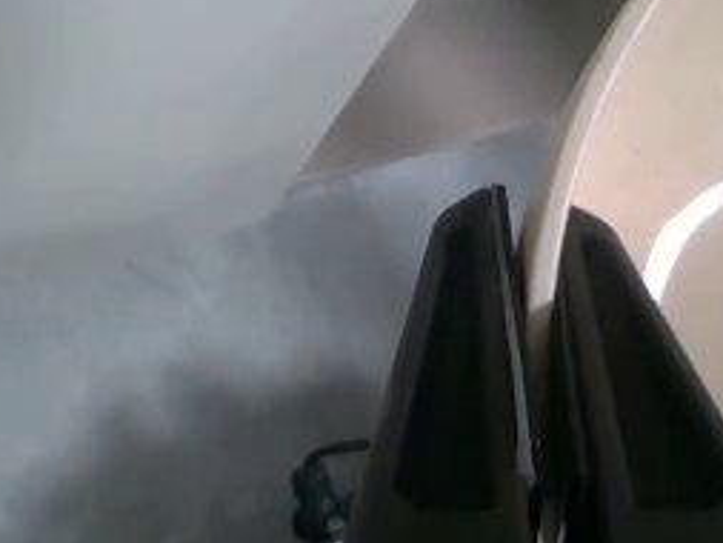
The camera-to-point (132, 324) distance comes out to 0.79 meters.
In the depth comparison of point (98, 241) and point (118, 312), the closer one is point (98, 241).
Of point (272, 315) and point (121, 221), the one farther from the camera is point (272, 315).
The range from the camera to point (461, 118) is 0.79 meters.
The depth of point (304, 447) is 0.81 meters.
